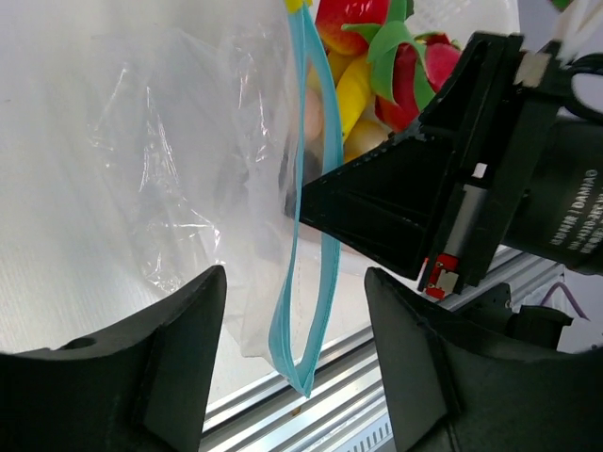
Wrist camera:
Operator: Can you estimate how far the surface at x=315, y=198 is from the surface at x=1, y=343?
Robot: 10.3 inches
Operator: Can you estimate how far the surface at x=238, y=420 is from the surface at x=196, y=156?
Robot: 10.5 inches
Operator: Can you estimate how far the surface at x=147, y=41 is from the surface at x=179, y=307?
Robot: 11.6 inches
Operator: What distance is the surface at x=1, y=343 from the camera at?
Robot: 10.5 inches
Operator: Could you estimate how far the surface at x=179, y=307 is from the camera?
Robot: 3.9 inches
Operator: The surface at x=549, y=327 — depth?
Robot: 17.8 inches
